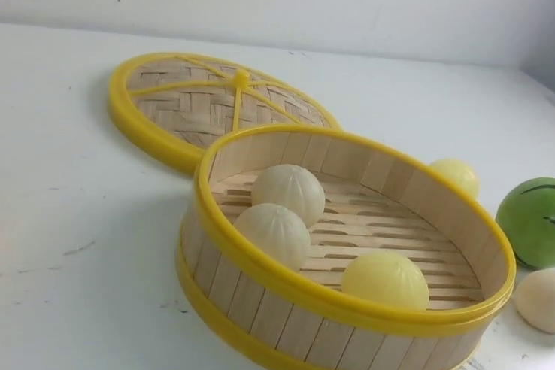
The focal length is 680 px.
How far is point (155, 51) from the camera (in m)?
0.722
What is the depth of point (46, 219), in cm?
44.8
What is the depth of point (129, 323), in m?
0.395
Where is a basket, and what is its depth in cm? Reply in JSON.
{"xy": [336, 303], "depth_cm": 36.3}
